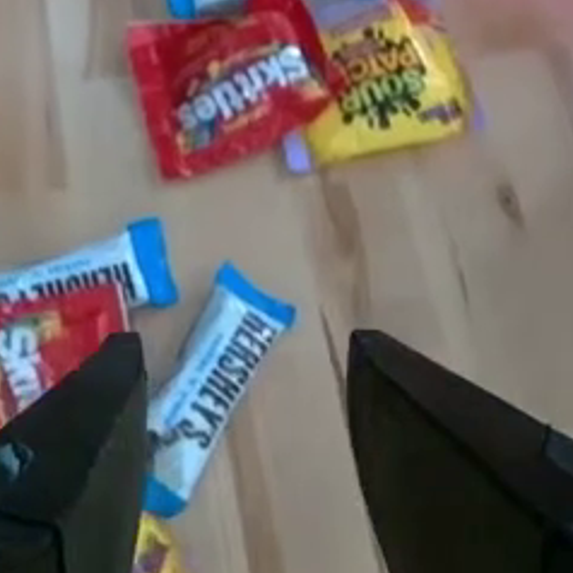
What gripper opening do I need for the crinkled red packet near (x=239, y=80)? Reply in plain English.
About 7.7 cm.
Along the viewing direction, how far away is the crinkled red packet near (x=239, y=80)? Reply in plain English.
About 31.0 cm from the camera.
